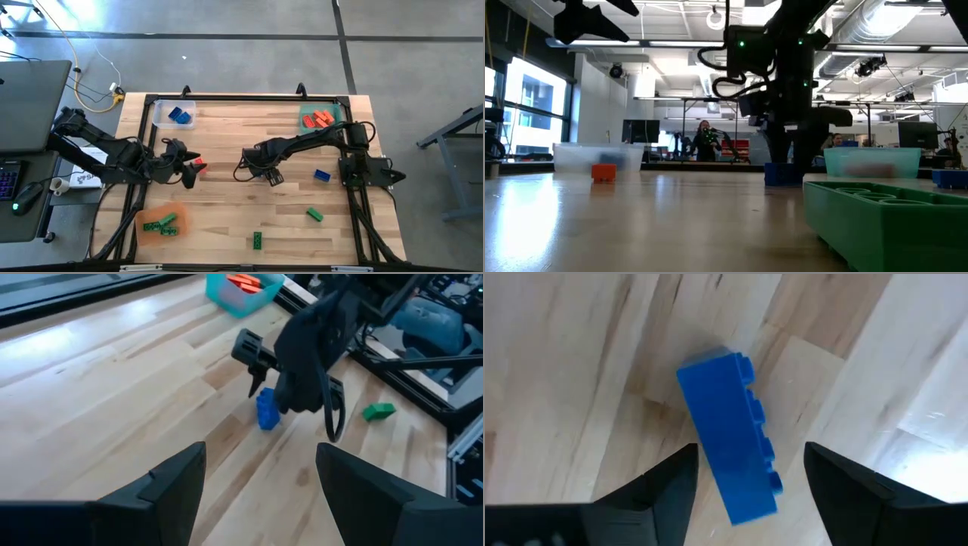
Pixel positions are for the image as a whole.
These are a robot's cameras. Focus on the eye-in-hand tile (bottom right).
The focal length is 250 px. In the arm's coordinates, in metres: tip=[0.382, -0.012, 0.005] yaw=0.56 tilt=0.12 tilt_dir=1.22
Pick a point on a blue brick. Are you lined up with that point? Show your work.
Blue brick: at (728, 436)
Going straight down, the gripper lands at: (754, 451)
Gap right in the picture ≈ -0.013 m
Gap up in the picture ≈ 0.014 m
Picture right, in the arm's axes = (cos(yaw), sin(yaw)) = (cos(0.56), sin(0.56)) = (0.847, 0.531)
Picture up, in the arm's axes = (-sin(yaw), cos(yaw)) = (-0.531, 0.847)
Move = gap right · picture right + gap up · picture up = -0.013 · (0.847, 0.531) + 0.014 · (-0.531, 0.847) = (-0.018, 0.005) m
Goal = tip + move = (0.382, -0.012) + (-0.018, 0.005) = (0.364, -0.007) m
Length of the move = √((-0.018)² + 0.005²) = 0.019 m
Lined up (within 0.02 m)? 0.019 < 0.02, so yes
